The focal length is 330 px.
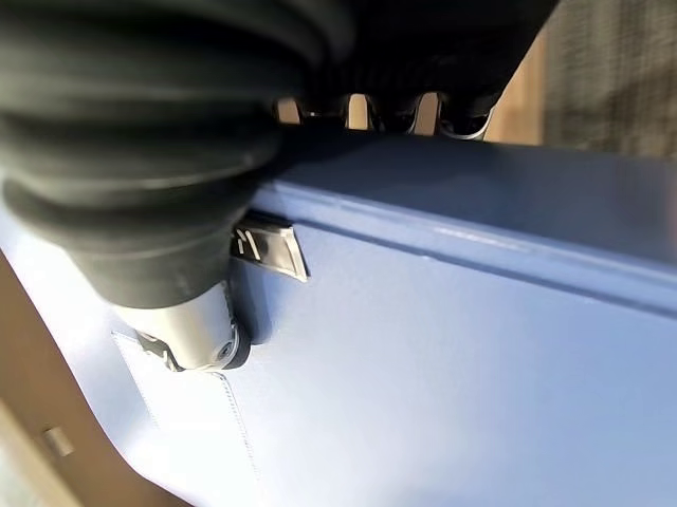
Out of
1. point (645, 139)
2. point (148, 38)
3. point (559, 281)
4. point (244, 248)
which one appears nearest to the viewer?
point (148, 38)

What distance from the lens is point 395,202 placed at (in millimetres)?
68

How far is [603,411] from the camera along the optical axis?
2.84 inches

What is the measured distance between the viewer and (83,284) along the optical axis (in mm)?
123

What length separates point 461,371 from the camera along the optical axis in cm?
8.1

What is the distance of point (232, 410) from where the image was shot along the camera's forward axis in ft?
0.424

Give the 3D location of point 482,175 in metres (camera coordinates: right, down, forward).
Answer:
(0.038, -0.022, 0.080)

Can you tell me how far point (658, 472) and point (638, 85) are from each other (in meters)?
0.700

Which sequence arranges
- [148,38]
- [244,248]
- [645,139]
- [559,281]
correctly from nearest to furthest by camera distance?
1. [148,38]
2. [559,281]
3. [244,248]
4. [645,139]

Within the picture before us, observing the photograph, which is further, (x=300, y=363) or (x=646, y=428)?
(x=300, y=363)

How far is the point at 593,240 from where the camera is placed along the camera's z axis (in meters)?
0.061

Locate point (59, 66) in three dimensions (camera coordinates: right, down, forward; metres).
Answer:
(-0.034, -0.026, 0.042)

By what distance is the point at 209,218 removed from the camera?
65 mm

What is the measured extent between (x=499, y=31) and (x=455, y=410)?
9.3 centimetres

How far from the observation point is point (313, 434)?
11.9 centimetres

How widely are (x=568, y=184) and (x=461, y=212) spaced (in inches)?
1.24

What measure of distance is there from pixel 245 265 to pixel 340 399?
0.169 feet

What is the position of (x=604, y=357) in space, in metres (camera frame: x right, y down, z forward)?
(0.056, 0.018, 0.066)

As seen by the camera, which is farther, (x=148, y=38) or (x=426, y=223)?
(x=426, y=223)

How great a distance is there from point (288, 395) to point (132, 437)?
11.8 centimetres

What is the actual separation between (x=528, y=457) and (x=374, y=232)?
0.074m

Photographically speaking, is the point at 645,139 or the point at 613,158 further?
the point at 645,139

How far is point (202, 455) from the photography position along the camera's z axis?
16.0 cm
